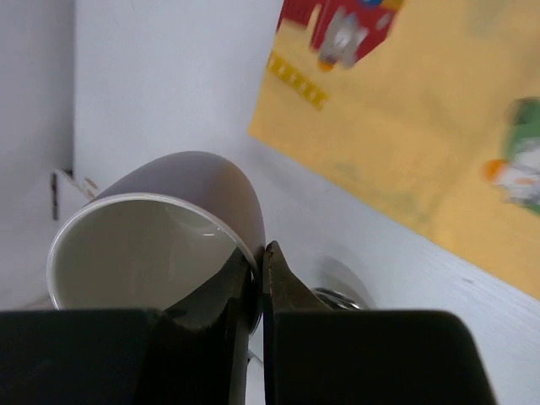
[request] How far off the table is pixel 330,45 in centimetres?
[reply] 0.0 centimetres
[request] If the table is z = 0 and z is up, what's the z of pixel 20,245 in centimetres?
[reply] 5.1 centimetres
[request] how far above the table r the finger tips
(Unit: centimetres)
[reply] 11.4 centimetres
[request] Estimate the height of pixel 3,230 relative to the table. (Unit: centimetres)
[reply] 7.1 centimetres
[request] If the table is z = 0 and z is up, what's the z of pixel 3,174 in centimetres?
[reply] 6.2 centimetres
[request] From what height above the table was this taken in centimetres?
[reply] 22.2 centimetres
